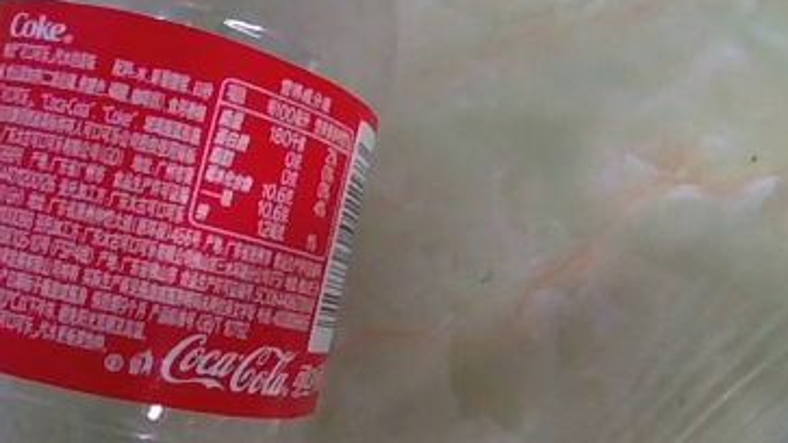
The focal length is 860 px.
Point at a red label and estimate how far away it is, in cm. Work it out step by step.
Location: (135, 229)
Edges: (95, 391), (186, 27)
Apparent size = √((186 - 95)² + (391 - 27)²) = 375 px
True size ≈ 4.4 cm
Distance from the camera = focal length × true size / apparent size = 860 × 4.4 / 375 = 10.1 cm
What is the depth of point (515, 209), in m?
0.164
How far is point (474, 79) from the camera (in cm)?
16.7
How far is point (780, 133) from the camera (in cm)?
16.7
